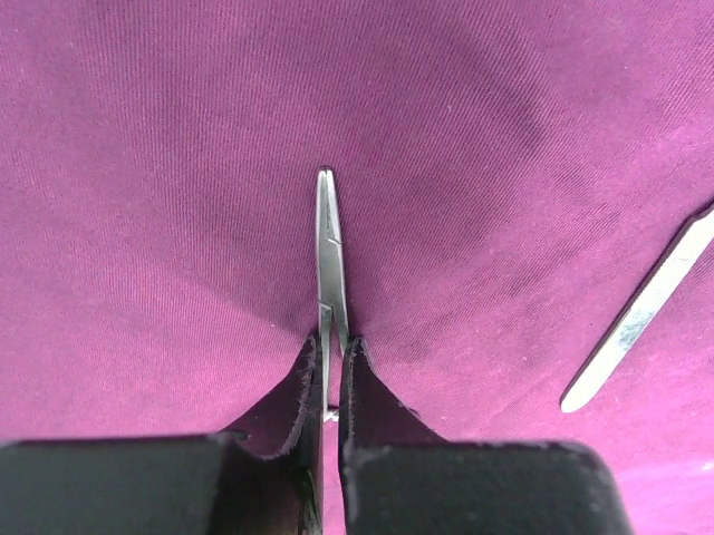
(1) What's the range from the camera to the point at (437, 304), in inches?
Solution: The point at (437, 304) sits 5.3 inches from the camera.
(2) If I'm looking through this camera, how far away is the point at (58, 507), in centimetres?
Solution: The z-distance from the camera to the point at (58, 507) is 3.0 centimetres.
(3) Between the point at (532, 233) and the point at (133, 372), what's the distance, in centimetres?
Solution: The distance of the point at (532, 233) from the point at (133, 372) is about 14.4 centimetres.
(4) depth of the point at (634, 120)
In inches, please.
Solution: The distance from the camera to the point at (634, 120) is 3.7 inches.
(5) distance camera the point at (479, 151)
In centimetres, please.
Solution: The depth of the point at (479, 151) is 9.8 centimetres.
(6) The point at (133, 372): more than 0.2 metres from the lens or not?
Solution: nope
